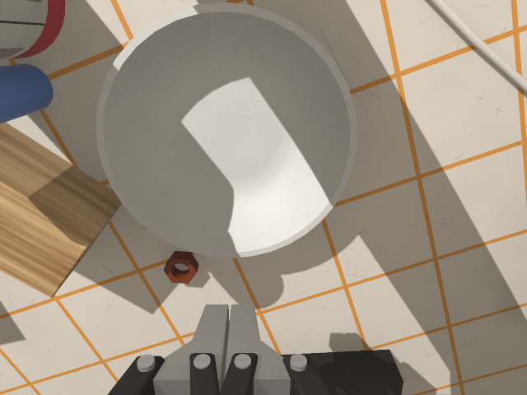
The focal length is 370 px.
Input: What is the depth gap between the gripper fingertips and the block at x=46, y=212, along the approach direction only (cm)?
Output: 3.8 centimetres
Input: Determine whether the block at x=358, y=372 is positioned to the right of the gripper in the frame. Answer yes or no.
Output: yes
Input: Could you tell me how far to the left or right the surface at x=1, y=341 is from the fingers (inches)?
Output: 6.0 inches to the left
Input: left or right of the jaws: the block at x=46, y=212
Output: left
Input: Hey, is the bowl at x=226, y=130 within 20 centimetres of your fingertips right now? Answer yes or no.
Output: yes
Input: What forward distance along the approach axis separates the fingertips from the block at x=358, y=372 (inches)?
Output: 2.5 inches
